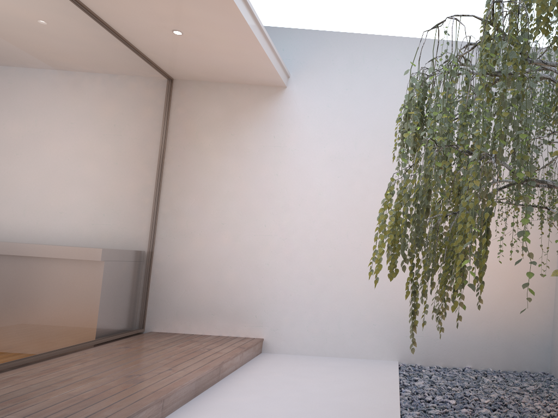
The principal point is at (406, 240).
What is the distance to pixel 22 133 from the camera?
2790 mm

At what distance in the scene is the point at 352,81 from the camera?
4544 mm

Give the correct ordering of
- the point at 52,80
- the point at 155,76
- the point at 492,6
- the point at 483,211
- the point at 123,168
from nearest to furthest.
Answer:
the point at 483,211
the point at 492,6
the point at 52,80
the point at 123,168
the point at 155,76

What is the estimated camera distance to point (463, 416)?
9.83 ft

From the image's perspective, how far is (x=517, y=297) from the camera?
4.48 meters

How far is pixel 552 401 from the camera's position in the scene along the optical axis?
3.45 meters

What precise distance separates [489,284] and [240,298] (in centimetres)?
241

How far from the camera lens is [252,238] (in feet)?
14.6

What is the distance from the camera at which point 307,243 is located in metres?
4.45

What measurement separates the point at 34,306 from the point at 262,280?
1763mm

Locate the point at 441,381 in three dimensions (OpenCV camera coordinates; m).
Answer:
(0.30, 1.19, 3.84)

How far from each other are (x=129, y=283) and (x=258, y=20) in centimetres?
250

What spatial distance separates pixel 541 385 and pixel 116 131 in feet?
13.6

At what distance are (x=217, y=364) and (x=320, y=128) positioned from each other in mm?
2390

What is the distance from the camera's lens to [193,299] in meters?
4.39

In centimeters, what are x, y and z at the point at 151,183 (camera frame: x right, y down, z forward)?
(-241, -53, 428)

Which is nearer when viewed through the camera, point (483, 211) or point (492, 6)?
point (483, 211)

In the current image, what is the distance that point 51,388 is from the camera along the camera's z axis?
248 centimetres

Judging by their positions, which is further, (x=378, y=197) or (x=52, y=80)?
(x=378, y=197)

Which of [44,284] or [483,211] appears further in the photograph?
[44,284]

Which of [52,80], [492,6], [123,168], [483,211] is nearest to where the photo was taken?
[483,211]

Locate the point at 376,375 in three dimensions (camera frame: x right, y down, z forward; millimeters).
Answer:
(-243, 1128, 3813)

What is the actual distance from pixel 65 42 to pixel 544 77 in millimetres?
3131
